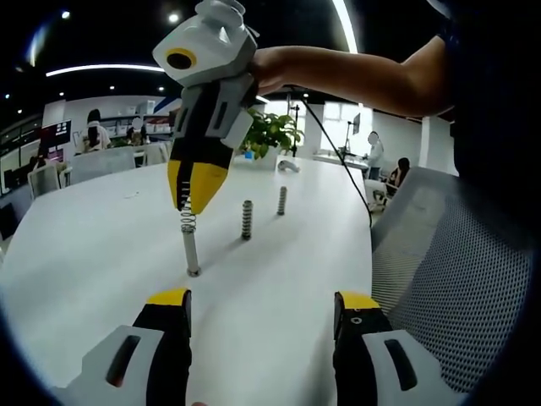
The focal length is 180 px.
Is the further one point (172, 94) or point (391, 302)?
point (172, 94)

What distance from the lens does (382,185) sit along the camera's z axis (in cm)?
264.4

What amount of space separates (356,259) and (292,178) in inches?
22.92

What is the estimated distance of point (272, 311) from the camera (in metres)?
0.149

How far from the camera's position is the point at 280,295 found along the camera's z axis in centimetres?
17.0

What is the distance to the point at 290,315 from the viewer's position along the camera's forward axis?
146mm

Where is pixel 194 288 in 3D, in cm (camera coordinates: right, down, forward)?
(-7.5, 8.3, 16.4)

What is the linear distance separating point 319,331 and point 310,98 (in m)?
5.660

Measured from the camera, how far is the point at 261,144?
84.6 cm

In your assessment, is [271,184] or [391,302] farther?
[271,184]

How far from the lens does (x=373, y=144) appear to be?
11.091ft

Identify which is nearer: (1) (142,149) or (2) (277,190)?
(2) (277,190)

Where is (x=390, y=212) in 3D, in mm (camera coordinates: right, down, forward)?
(256, 6, 309)

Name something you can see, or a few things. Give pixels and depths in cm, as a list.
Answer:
- bare pin (192,253): 17.2 cm
- potted plant (273,133): 82.2 cm

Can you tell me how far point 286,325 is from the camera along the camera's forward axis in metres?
0.135

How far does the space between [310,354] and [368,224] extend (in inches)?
13.09

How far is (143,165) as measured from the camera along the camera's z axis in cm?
230.4

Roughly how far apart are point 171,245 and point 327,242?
243 mm
